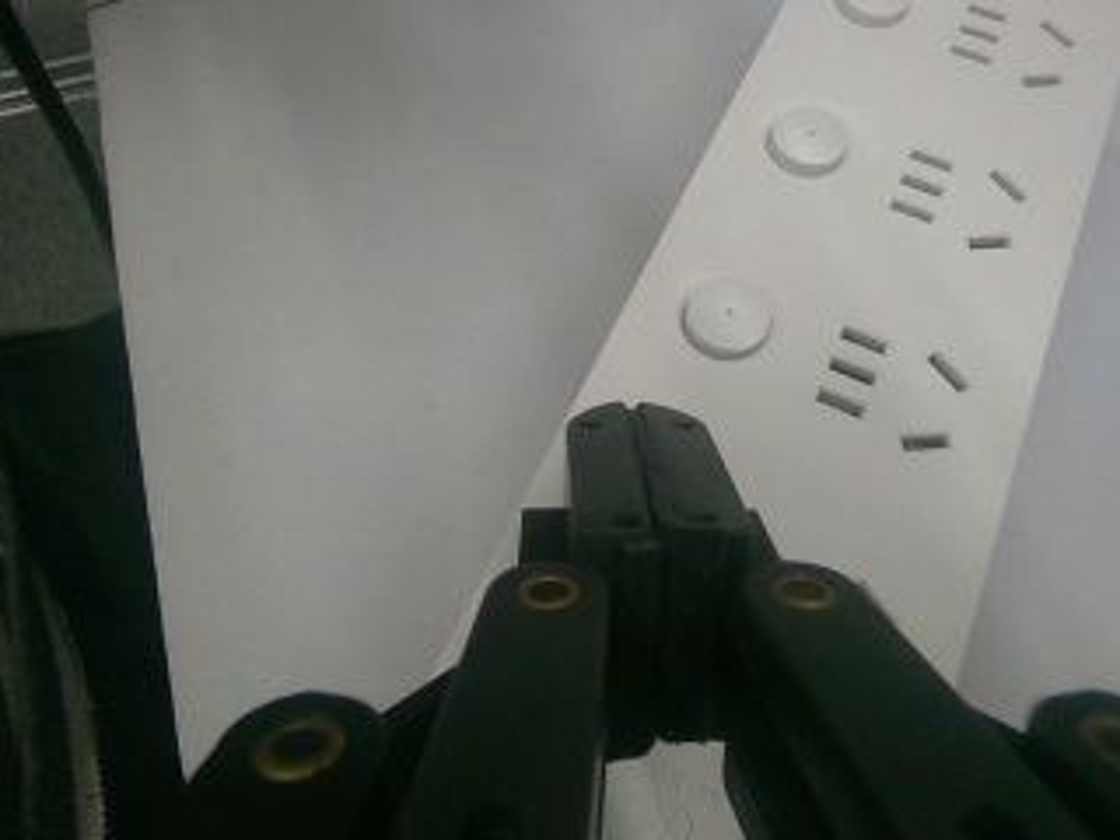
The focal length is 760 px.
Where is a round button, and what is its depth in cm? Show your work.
Location: (726, 320)
Edge pixels: (680, 318), (771, 318)
Apparent span = 771 - 680 = 91 px
Real span: about 1.5 cm
Distance = focal length * real span / apparent span = 760 * 1.5 / 91 = 12.5 cm
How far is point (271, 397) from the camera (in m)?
0.159
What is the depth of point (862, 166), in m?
0.143
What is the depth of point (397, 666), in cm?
13.8
